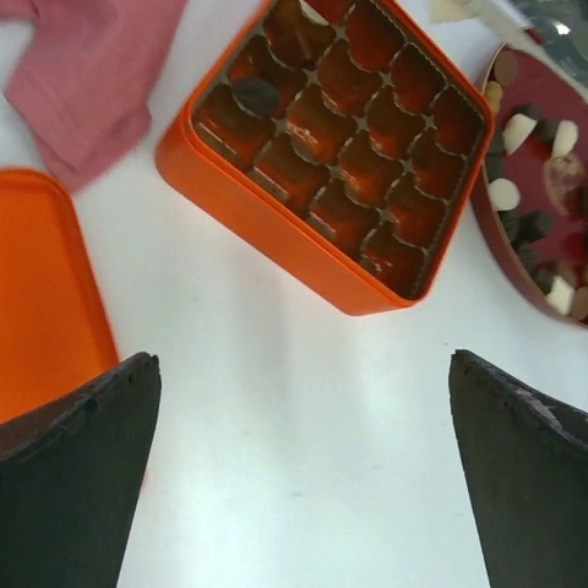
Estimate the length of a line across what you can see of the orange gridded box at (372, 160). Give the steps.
True size ~ 18.3 cm
Opposite edges: (226, 53), (456, 221)
Apparent size = sqrt((456 - 226)**2 + (221 - 53)**2) = 285 px
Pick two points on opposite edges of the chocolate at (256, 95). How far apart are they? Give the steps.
True size ~ 3.0 cm
Opposite edges: (232, 83), (277, 106)
Apparent size = sqrt((277 - 232)**2 + (106 - 83)**2) = 51 px
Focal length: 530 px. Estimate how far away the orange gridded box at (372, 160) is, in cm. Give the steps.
Distance = focal length * true size / apparent size = 530 * 18.3 / 285 = 34.0 cm
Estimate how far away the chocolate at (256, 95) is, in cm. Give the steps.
Distance = focal length * true size / apparent size = 530 * 3.0 / 51 = 31.2 cm
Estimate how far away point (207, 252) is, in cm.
32.5
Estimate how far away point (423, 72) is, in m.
0.381
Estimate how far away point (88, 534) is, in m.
0.099
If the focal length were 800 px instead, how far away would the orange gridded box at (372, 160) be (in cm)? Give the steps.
Distance = focal length * true size / apparent size = 800 * 18.3 / 285 = 51.4 cm
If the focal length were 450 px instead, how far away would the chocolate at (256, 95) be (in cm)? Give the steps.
Distance = focal length * true size / apparent size = 450 * 3.0 / 51 = 26.5 cm
